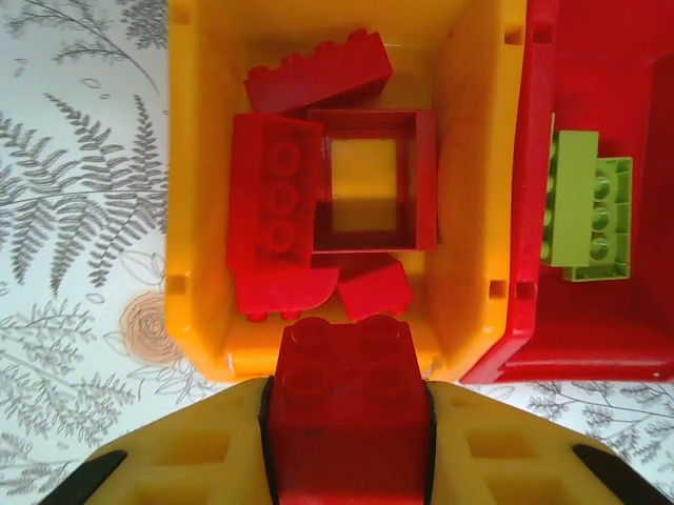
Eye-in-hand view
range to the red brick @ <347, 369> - 8.4 centimetres
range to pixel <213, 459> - 6.3 centimetres
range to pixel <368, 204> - 21.6 centimetres
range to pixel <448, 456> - 6.4 centimetres
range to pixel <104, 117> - 20.6 centimetres
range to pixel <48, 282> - 21.2 centimetres
